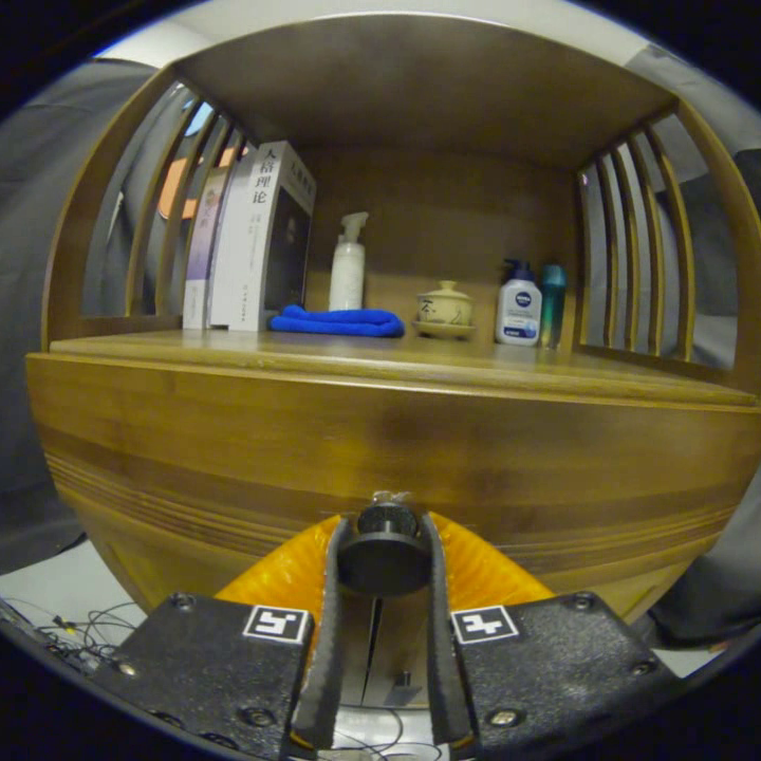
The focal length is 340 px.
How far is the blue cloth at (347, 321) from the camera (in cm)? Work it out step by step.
True size ≈ 14.1 cm
Opposite edges: (272, 318), (404, 324)
Apparent size = √((404 - 272)² + (324 - 318)²) = 132 px
Depth = focal length · true size / apparent size = 340 · 14.1 / 132 = 36.3 cm
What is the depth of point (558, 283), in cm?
42.9
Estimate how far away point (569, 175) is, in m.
0.40
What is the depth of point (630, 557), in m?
0.15
